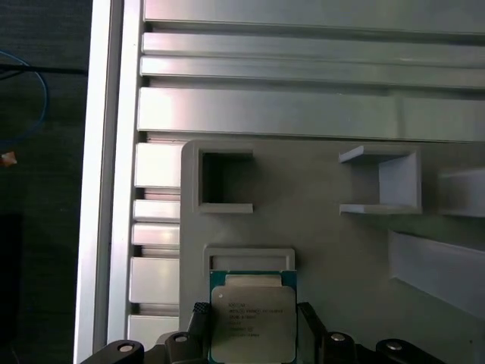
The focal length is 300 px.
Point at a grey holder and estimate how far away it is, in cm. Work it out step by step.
Pixel: (396, 164)
Endpoints: (379, 145), (381, 213)
Span in the image = √((381 - 379)² + (213 - 145)²) = 68 px
Real span ≈ 3.8 cm
Distance = focal length · real span / span in the image = 300 · 3.8 / 68 = 16.8 cm
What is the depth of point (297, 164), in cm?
20.4
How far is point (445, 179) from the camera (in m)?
0.200
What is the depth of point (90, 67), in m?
0.210
